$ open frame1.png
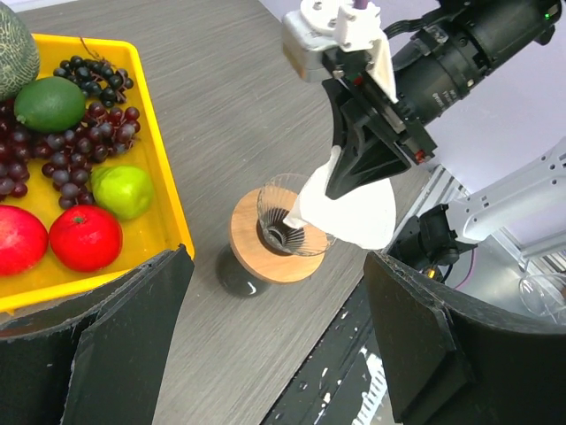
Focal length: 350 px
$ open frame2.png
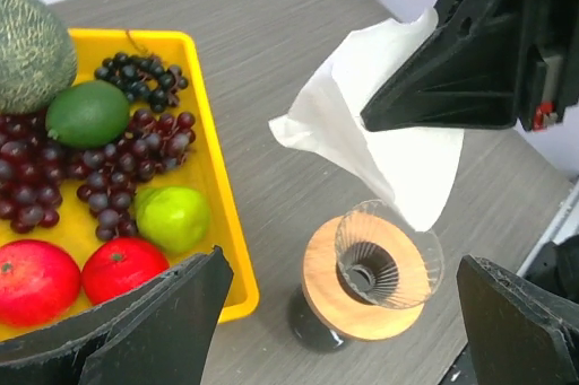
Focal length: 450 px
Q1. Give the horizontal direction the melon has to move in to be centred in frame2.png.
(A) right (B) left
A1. A

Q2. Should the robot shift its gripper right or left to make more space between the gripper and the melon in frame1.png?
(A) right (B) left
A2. A

